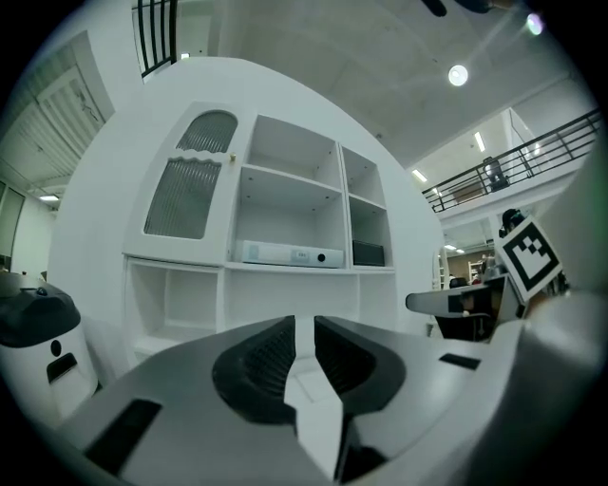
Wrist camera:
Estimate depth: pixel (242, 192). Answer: That's 22.1 inches.
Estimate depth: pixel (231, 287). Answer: That's 21.6 inches.
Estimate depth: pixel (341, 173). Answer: That's 23.3 inches.
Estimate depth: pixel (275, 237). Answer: That's 26.2 inches.
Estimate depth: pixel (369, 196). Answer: That's 31.1 inches.
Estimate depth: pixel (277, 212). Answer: That's 27.4 inches.
